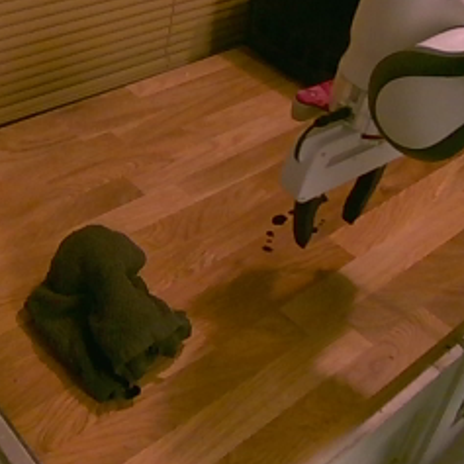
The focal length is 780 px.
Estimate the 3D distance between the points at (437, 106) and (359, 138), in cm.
18.5
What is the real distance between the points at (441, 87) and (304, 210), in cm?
27.8
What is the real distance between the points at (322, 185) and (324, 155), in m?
0.046
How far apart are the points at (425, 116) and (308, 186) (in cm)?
19.2
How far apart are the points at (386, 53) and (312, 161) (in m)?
0.128
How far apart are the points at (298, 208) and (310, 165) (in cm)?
10.4
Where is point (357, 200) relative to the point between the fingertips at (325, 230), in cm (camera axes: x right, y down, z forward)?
3.7, -3.5, 0.0
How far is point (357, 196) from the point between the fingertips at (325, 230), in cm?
5.4
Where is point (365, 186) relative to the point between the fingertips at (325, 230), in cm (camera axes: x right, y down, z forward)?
4.2, -5.3, -1.6
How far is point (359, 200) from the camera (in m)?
0.925
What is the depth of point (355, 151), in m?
0.825
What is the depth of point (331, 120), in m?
0.783
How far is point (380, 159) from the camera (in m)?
0.866
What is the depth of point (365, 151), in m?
0.834
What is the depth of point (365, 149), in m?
0.834
